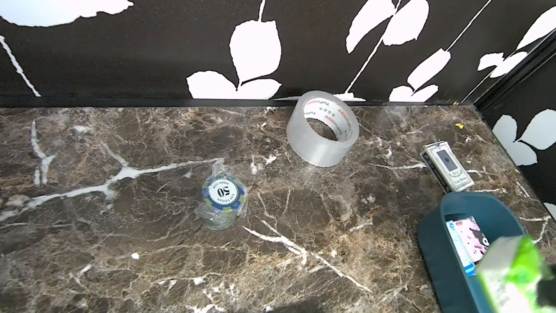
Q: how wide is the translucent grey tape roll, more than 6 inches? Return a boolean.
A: false
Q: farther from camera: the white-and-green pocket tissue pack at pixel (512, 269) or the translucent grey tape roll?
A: the translucent grey tape roll
